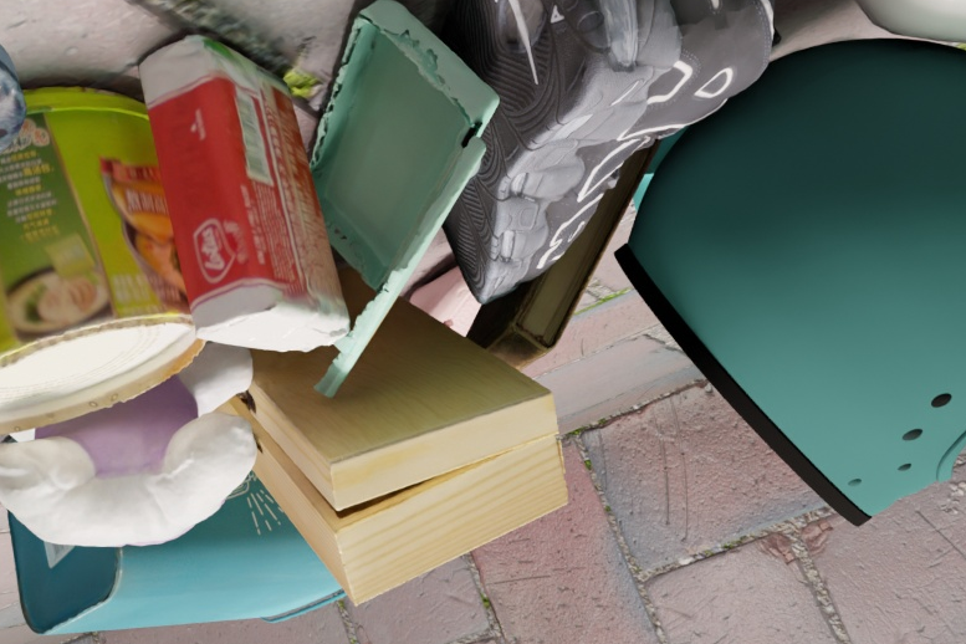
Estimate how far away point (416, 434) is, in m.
0.602
